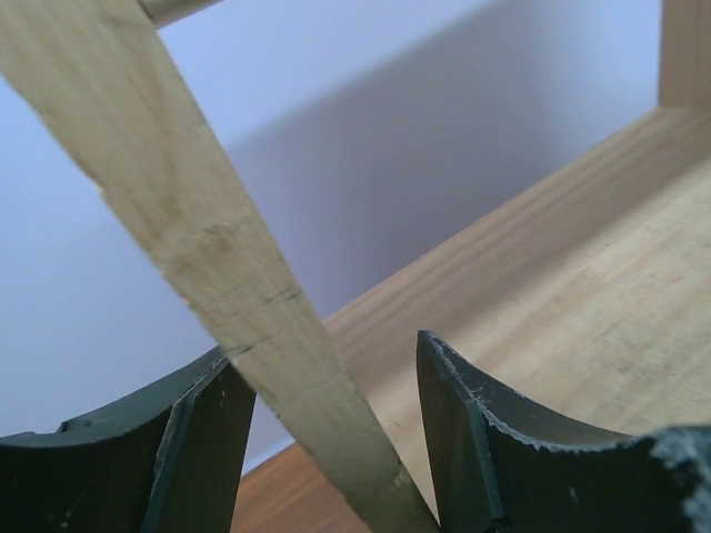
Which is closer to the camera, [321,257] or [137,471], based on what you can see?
[137,471]

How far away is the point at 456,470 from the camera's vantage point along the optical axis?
0.093 m

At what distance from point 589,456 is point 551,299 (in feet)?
0.785

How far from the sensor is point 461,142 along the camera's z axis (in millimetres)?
419

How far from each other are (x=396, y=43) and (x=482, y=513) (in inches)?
14.19

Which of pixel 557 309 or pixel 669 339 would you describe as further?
pixel 557 309

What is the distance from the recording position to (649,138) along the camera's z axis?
1.143 ft

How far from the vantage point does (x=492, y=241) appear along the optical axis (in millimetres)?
314

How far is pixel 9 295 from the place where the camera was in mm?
312

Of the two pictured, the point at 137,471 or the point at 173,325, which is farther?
the point at 173,325

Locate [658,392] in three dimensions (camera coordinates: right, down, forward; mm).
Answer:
(139, 58, 202)

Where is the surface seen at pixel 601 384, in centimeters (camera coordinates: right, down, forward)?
(11.9, 5.7, 21.4)

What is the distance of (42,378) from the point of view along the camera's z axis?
1.150 feet

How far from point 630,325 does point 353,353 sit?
160 millimetres

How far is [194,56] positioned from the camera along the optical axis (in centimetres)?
29.7

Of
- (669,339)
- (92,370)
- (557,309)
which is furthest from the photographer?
(92,370)

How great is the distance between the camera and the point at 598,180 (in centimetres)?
32.9

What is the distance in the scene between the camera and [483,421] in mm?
77

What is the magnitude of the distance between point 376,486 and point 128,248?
1.010 ft

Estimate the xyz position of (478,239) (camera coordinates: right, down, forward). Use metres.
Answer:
(0.086, -0.023, 0.321)

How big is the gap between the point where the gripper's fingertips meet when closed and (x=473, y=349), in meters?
0.131

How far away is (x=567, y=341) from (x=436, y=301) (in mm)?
85

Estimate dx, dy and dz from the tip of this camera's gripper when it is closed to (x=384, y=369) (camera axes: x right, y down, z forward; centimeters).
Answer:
(2.2, 3.6, 11.4)

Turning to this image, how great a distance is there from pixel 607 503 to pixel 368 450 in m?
0.052

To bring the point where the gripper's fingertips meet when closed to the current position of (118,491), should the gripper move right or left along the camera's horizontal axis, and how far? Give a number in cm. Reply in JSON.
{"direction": "left", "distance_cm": 2.6}

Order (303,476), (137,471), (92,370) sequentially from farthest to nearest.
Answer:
(303,476) → (92,370) → (137,471)

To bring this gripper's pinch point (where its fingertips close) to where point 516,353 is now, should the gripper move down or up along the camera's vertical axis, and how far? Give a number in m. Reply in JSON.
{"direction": "down", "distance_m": 0.023}
